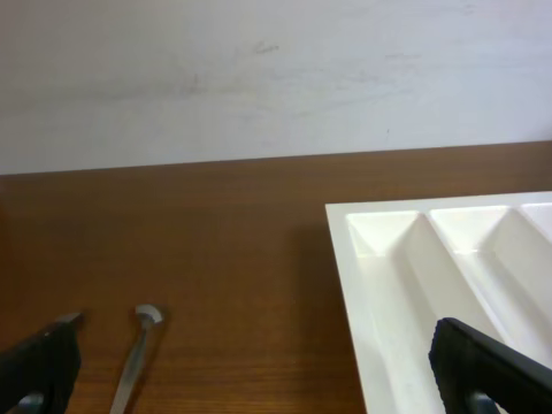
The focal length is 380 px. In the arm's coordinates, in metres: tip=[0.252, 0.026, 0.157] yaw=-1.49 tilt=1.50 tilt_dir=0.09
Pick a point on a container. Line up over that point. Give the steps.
Container: at (383, 300)
Where the gripper would land: below the image
Offset right in the image ≈ 0.097 m
Offset up in the image ≈ 0.181 m
Image right, in the arm's axes = (cos(yaw), sin(yaw)) = (cos(-1.49), sin(-1.49)) = (0.081, -0.997)
Image up, in the arm's axes = (-sin(yaw), cos(yaw)) = (0.997, 0.081)
Move = offset right * image right + offset up * image up = 0.097 * (0.081, -0.997) + 0.181 * (0.997, 0.081) = (0.188, -0.082) m
Goal = tip + move = (0.252, 0.026) + (0.188, -0.082) = (0.440, -0.056) m
Distance to move = sqrt(0.188^2 + (-0.082)^2) = 0.205 m
Lined up before the move (within 0.02 m)? 0.205 >= 0.02, so no
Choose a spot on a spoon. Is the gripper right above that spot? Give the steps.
Spoon: at (137, 352)
Where the gripper would land: below the image
Offset right in the image ≈ -0.112 m
Offset up in the image ≈ 0.137 m
Image right, in the arm's axes = (cos(yaw), sin(yaw)) = (cos(-1.49), sin(-1.49)) = (0.081, -0.997)
Image up, in the arm's axes = (-sin(yaw), cos(yaw)) = (0.997, 0.081)
Move = offset right * image right + offset up * image up = -0.112 * (0.081, -0.997) + 0.137 * (0.997, 0.081) = (0.128, 0.123) m
Goal = tip + move = (0.252, 0.026) + (0.128, 0.123) = (0.380, 0.149) m
Distance to move = sqrt(0.128^2 + 0.123^2) = 0.178 m
Lined up (within 0.02 m)? 0.178 >= 0.02, so no
